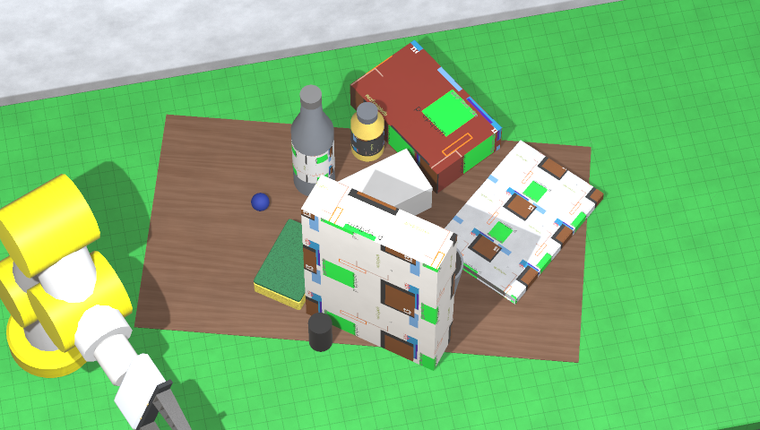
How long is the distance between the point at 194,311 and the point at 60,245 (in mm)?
485

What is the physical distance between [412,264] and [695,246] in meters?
0.527

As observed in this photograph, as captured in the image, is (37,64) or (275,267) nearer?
(275,267)

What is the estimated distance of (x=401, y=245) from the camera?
3458 mm

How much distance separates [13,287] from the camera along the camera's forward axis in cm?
351.4

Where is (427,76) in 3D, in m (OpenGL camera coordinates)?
(0.070, 0.201, -3.872)

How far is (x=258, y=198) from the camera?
149.89 inches

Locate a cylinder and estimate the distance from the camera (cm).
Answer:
(320,331), 366.9 cm

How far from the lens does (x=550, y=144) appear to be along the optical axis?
388.2 centimetres

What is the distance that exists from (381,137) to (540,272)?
302 millimetres

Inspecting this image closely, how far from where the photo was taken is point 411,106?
12.623 ft

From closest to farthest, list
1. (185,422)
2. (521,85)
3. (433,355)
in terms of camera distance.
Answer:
(185,422), (433,355), (521,85)

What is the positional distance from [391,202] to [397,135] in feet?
0.379

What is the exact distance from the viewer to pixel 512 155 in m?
3.855

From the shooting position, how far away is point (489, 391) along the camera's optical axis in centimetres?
368.8

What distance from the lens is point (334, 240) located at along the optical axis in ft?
11.533

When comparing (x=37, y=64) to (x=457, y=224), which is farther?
(x=37, y=64)

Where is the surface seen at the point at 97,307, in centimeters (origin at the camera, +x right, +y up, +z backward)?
(-35.8, -11.7, -337.5)
